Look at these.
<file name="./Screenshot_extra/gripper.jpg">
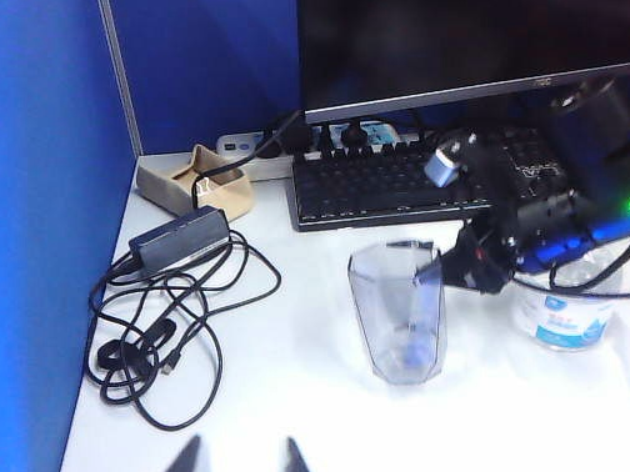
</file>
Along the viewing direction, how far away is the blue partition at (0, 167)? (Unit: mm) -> 395 mm
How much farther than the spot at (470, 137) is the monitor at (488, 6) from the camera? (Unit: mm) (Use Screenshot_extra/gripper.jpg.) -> 146 mm
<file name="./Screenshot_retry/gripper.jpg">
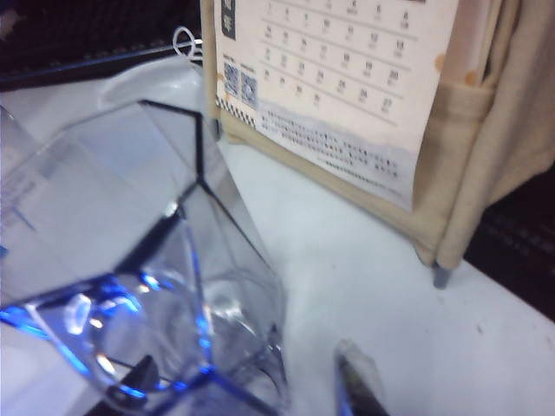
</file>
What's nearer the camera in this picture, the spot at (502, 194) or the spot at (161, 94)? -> the spot at (502, 194)
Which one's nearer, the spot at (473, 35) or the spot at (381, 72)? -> the spot at (473, 35)
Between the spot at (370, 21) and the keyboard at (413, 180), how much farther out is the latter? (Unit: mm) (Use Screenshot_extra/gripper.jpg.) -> 119 mm
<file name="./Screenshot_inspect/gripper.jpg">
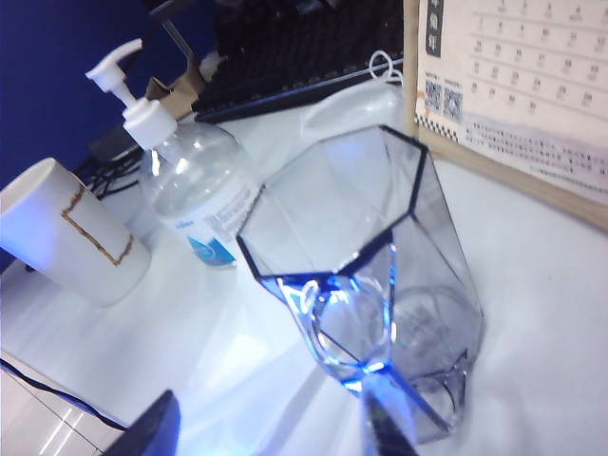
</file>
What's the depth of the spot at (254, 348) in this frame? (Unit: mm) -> 270 mm
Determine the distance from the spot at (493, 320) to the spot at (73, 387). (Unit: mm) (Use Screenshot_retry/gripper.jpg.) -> 190 mm
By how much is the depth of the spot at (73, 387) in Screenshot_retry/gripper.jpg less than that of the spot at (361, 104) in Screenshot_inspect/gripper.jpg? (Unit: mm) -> 169 mm
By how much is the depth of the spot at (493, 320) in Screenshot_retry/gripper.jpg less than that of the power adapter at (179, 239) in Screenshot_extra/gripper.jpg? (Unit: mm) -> 488 mm
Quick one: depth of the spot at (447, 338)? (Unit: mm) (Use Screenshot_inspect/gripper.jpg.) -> 175 mm
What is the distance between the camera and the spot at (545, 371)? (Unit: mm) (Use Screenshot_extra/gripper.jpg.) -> 534 mm
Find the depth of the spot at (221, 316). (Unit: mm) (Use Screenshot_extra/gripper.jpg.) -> 601 mm
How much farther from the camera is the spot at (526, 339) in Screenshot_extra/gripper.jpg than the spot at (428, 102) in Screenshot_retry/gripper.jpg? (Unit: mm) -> 428 mm
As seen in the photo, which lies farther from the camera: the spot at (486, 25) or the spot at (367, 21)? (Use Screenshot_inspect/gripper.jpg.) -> the spot at (367, 21)
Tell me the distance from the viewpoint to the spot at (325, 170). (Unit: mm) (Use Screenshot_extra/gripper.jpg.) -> 762 mm
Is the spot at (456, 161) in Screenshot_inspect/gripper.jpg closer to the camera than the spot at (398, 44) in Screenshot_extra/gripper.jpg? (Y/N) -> Y
